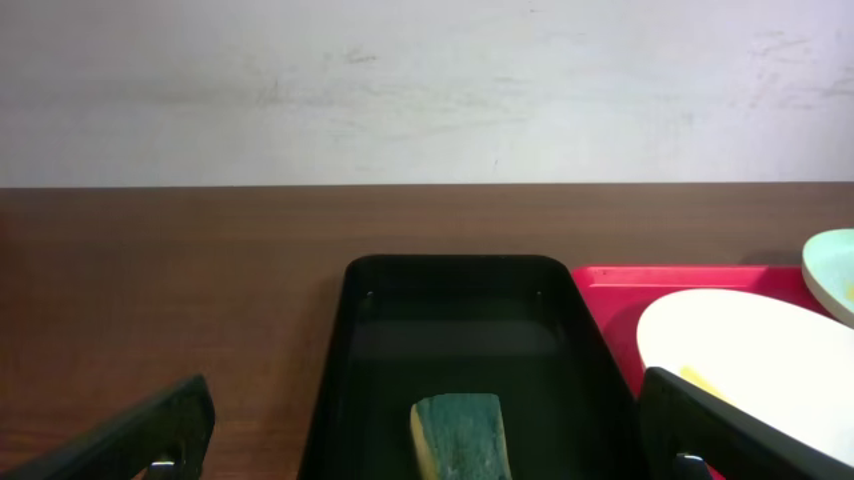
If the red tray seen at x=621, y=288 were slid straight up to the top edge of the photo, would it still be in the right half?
Yes
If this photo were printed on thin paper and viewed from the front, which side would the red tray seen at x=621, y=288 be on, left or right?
Right
